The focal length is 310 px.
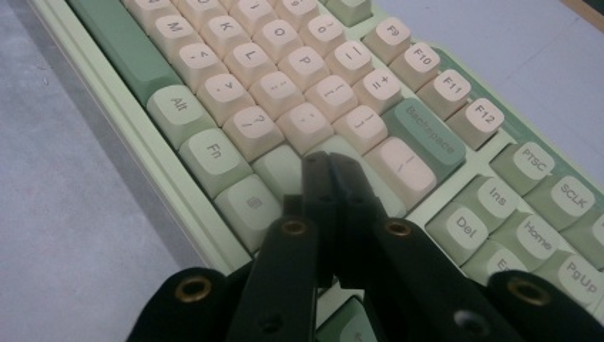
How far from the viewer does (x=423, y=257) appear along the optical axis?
6.2cm

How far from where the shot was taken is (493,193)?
119mm

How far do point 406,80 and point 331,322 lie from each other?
0.109 m

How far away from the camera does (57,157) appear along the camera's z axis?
123mm

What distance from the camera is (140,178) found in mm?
127

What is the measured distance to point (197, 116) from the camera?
113 millimetres

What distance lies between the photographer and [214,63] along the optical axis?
125 millimetres

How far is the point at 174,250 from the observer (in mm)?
117

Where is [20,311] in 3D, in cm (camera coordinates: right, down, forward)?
(-9.0, 4.5, 9.9)

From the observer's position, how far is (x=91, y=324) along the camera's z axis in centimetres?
10.2

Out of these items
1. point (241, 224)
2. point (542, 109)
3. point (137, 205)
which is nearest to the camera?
point (241, 224)

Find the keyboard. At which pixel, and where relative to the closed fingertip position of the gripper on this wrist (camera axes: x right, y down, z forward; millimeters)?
(299,86), offset (-9, -43, 20)

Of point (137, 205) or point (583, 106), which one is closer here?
point (137, 205)

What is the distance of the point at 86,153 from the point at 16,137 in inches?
1.05

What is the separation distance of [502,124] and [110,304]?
0.582 feet

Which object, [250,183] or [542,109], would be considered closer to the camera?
[250,183]

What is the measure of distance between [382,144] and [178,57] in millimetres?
88

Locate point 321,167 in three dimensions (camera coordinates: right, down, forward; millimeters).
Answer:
(6, -1, 91)
